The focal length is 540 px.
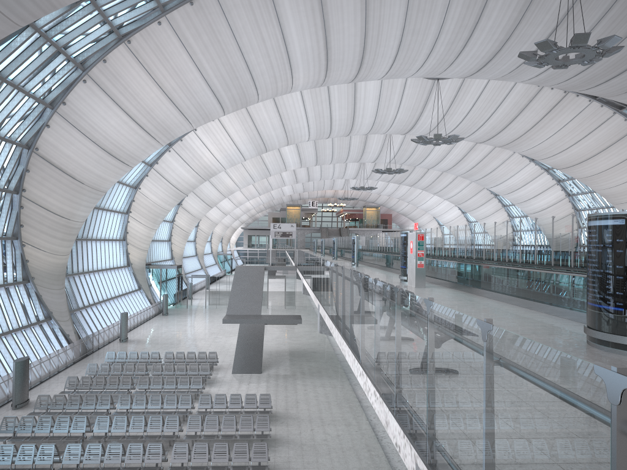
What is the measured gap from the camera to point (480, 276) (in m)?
15.4

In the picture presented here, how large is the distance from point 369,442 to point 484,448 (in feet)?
52.6

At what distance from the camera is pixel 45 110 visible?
24.7m

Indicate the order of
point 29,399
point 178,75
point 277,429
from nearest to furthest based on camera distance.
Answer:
point 277,429 < point 29,399 < point 178,75

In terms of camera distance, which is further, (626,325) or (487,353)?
(626,325)

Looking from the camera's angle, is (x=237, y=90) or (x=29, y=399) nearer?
(x=29, y=399)

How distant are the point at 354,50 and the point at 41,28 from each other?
15.1 meters

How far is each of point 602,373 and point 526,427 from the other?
591 millimetres

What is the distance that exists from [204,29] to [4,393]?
17.4 metres

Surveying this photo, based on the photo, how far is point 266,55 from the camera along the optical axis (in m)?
27.2

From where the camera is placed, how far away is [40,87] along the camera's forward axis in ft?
75.5

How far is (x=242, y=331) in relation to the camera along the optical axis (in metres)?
30.3

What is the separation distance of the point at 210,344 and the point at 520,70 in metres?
25.1

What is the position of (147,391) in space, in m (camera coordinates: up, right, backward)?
(-6.27, -6.66, -21.75)

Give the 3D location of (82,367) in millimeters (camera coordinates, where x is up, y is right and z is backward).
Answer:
(-6657, -11608, -27269)

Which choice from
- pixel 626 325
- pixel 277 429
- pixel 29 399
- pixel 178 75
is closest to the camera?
pixel 626 325

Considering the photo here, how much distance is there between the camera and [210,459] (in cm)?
1513

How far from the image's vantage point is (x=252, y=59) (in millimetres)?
27105

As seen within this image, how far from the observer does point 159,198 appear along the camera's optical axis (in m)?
46.2

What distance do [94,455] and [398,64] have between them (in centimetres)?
2497

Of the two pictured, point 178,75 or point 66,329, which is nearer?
point 178,75

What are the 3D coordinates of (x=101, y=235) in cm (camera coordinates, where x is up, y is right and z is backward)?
(-2, -1547, -3959)

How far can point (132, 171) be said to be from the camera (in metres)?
40.6
